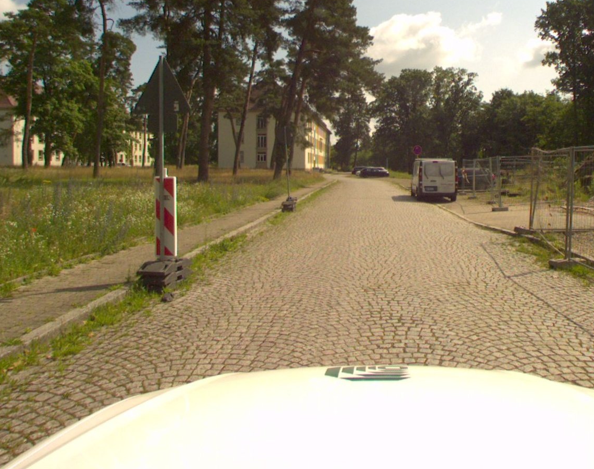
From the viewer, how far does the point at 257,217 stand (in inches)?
581

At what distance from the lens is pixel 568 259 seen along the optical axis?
7.97 m

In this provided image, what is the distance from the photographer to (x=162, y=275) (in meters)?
6.94

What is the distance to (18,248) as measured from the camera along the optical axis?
7282 millimetres

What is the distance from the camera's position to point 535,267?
783 cm

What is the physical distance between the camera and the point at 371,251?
9.18 meters

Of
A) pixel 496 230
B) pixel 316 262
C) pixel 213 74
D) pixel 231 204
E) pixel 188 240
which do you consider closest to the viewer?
pixel 316 262

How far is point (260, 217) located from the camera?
14.9 metres

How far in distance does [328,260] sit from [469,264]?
89.8 inches

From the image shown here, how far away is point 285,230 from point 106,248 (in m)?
4.77

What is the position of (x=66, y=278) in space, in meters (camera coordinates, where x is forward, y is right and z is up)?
(7.05, -2.90, -0.51)

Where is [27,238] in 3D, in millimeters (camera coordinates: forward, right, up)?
(7347, -3535, -1)

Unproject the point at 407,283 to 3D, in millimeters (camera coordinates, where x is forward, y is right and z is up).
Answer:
(6589, 1464, -623)

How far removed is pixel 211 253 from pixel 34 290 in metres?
3.16

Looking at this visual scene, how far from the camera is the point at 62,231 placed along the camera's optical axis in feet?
28.3

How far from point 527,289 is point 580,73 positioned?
7613 centimetres

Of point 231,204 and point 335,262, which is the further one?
point 231,204

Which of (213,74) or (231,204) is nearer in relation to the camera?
(231,204)

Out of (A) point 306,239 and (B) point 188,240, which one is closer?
(B) point 188,240

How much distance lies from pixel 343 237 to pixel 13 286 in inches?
248

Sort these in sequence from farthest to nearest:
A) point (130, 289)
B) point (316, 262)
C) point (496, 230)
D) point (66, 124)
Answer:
point (66, 124) → point (496, 230) → point (316, 262) → point (130, 289)

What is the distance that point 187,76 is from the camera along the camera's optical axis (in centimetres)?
2953

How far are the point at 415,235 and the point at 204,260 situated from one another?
4870 millimetres
